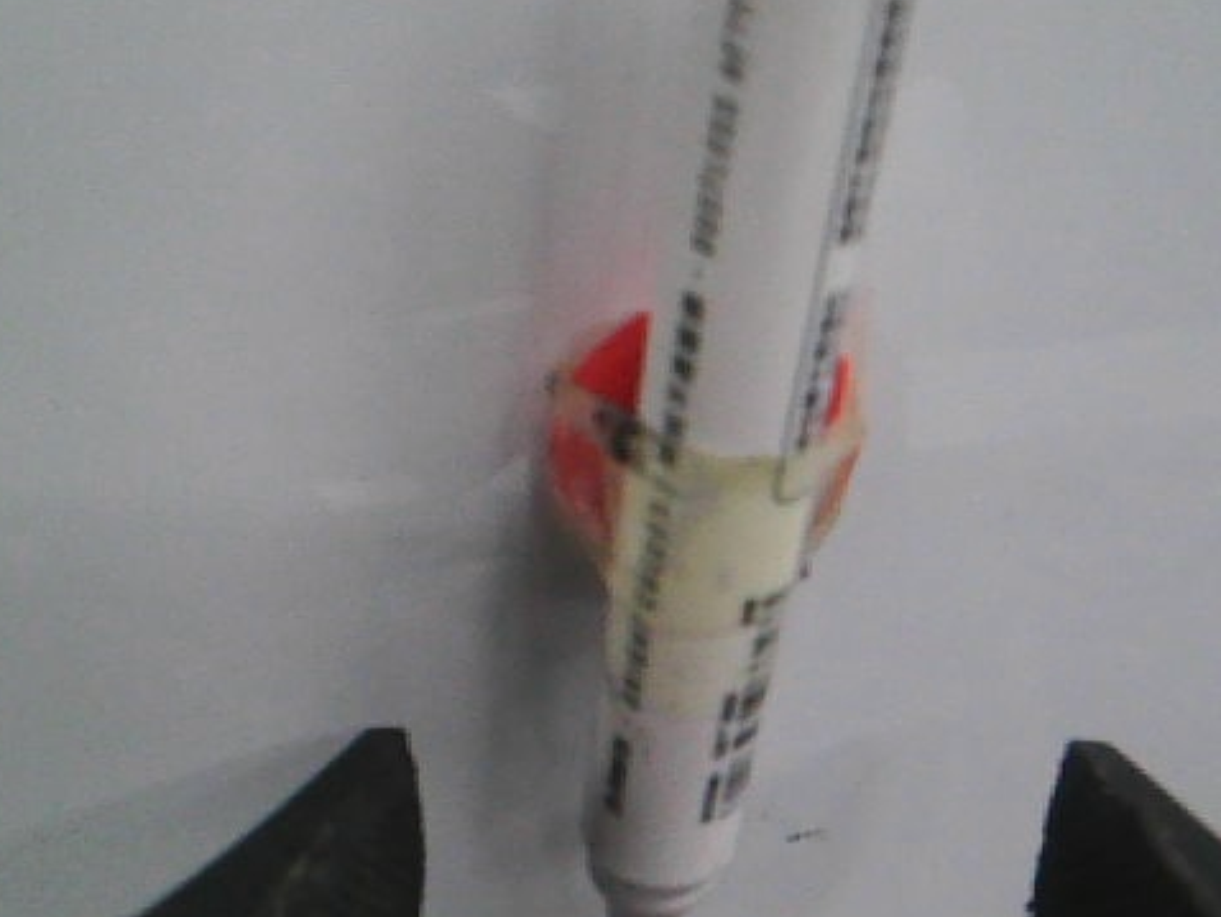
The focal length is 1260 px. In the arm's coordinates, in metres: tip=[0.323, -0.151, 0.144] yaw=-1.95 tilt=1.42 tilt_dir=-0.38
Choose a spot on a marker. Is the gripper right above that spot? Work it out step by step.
Marker: pixel (803, 6)
Spot straight below the gripper: (735, 823)
Gap right in the picture ≈ 0.001 m
Gap up in the picture ≈ -0.001 m
Picture right, in the arm's axes = (cos(yaw), sin(yaw)) = (cos(-1.95), sin(-1.95)) = (-0.370, -0.929)
Picture up, in the arm's axes = (-sin(yaw), cos(yaw)) = (0.929, -0.370)
Move = gap right × picture right + gap up × picture up = 0.001 × (-0.370, -0.929) + (-0.001) × (0.929, -0.370) = (-0.001, -0.001) m
New position = tip + move = (0.323, -0.151) + (-0.001, -0.001) = (0.322, -0.152) m
Length of the move = √((-0.001)² + (-0.001)²) = 0.001 m
Lined up (within 0.02 m)? 0.001 < 0.02, so yes
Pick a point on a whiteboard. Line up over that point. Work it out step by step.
Whiteboard: pixel (287, 185)
Spot straight below the gripper: (735, 823)
Gap right in the picture ≈ -0.038 m
Gap up in the picture ≈ 0.015 m
Picture right, in the arm's axes = (cos(yaw), sin(yaw)) = (cos(-1.95), sin(-1.95)) = (-0.370, -0.929)
Picture up, in the arm's axes = (-sin(yaw), cos(yaw)) = (0.929, -0.370)
Move = gap right × picture right + gap up × picture up = -0.038 × (-0.370, -0.929) + 0.015 × (0.929, -0.370) = (0.028, 0.030) m
New position = tip + move = (0.323, -0.151) + (0.028, 0.030) = (0.351, -0.121) m
Length of the move = √(0.028² + 0.030²) = 0.041 m
Lined up before moving (within 0.02 m)? 0.041 ≥ 0.02, so no
